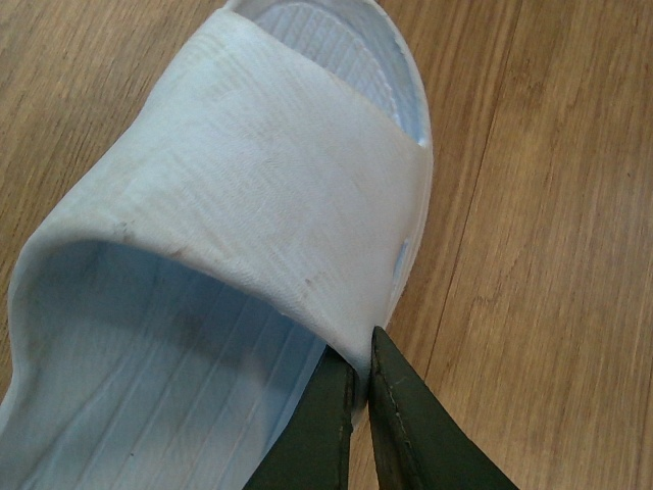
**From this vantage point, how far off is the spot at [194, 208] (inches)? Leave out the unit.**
2.9

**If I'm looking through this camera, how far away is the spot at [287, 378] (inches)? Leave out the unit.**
4.8

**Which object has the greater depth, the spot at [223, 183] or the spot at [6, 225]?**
spot at [6, 225]

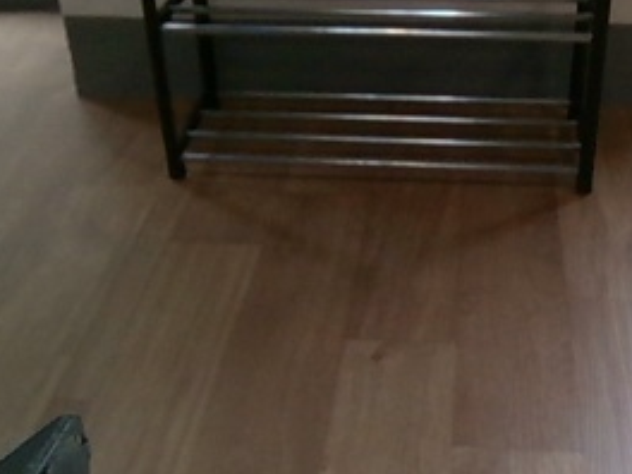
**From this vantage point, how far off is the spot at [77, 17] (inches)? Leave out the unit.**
52.8

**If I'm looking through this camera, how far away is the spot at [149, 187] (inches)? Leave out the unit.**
45.6

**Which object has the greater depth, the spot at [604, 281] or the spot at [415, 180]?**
spot at [415, 180]

